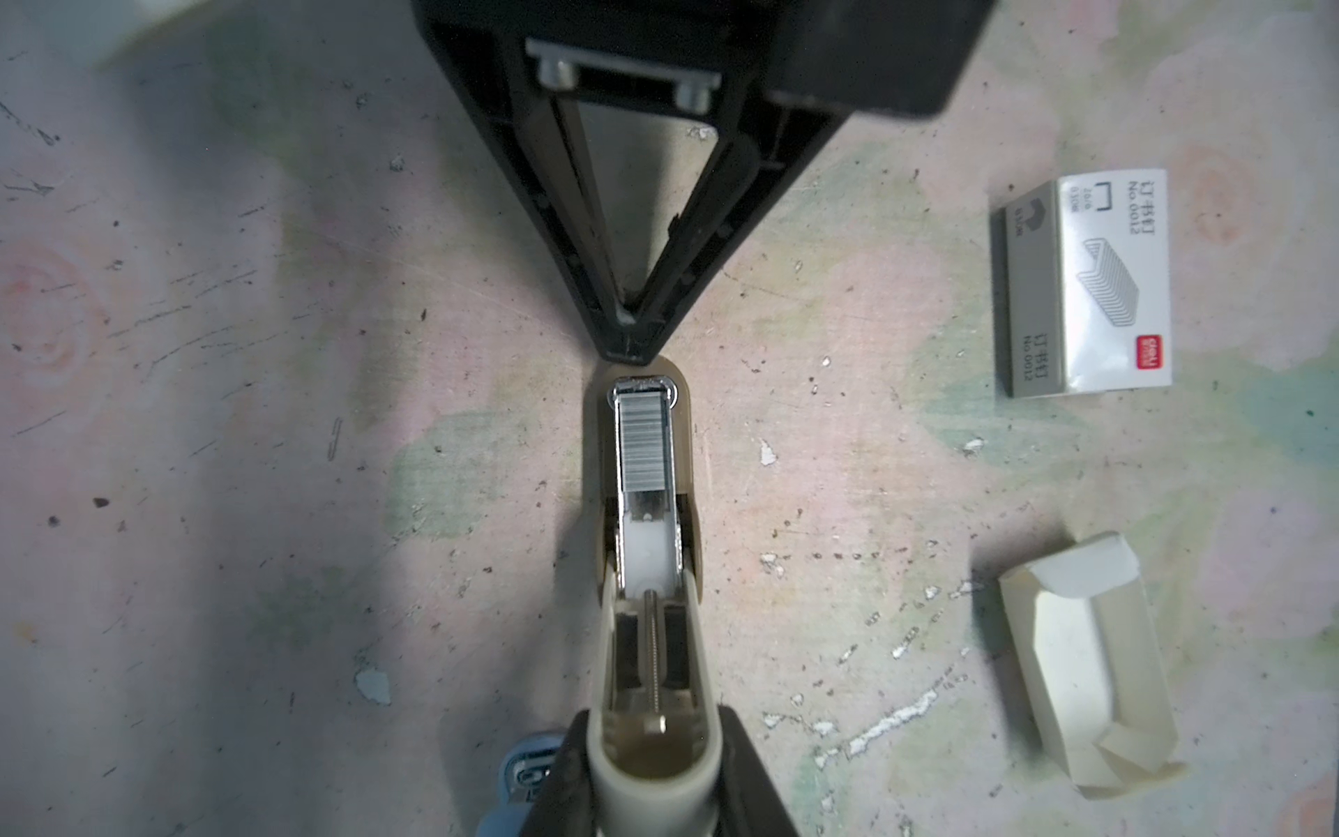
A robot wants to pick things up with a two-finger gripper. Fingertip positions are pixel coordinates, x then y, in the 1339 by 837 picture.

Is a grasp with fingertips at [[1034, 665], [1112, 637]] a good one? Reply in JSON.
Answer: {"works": false, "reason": "too_narrow"}

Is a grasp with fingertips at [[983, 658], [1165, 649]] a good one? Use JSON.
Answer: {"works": true}

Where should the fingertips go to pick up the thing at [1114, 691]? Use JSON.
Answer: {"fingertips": [[983, 684], [1163, 619]]}

